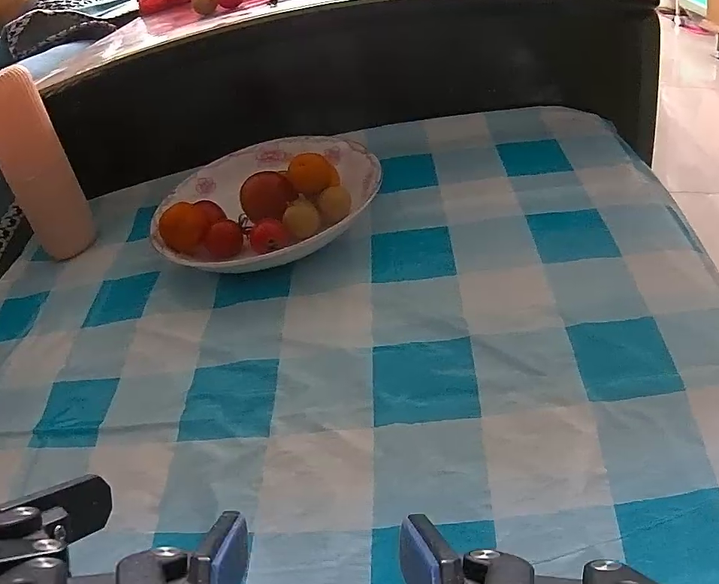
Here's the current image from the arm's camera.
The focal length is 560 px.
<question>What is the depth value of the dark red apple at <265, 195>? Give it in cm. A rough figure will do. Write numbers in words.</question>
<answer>forty centimetres</answer>
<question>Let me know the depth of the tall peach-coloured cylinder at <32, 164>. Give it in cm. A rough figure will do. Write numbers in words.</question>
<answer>forty centimetres</answer>
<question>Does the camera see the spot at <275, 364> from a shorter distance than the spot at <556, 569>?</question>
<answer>nope</answer>
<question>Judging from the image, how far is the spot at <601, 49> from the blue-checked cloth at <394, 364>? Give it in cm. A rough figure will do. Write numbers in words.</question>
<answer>thirty-seven centimetres</answer>
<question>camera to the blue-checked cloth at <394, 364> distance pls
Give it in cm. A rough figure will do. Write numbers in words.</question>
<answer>thirty centimetres</answer>
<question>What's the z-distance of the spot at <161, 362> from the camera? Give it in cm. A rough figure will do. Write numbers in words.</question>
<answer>thirty-four centimetres</answer>
